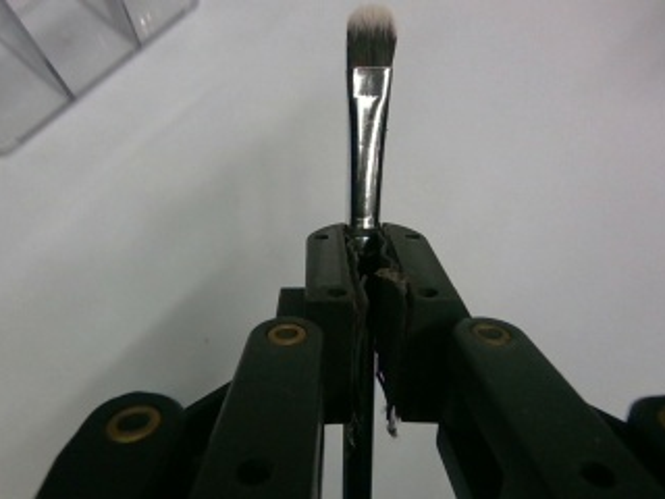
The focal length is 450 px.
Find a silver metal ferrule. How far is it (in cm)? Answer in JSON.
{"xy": [370, 77], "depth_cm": 8.6}
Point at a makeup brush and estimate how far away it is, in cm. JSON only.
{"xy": [370, 21], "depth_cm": 8.4}
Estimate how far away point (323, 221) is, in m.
0.205
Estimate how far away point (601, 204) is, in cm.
21.9
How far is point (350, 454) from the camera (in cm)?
9.6
